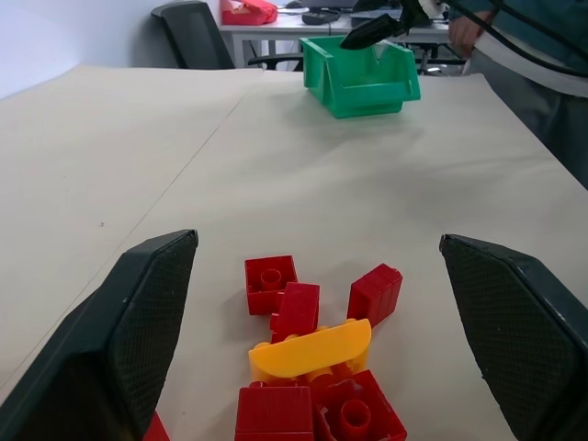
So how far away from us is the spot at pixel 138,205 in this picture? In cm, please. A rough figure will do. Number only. 33
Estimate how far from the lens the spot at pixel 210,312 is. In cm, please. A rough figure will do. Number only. 22
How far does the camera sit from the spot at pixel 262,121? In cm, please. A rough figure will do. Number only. 49
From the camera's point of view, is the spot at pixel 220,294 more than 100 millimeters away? Yep.
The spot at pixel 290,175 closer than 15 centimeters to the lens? Nope.
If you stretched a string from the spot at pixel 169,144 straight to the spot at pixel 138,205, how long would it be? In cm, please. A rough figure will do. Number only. 13
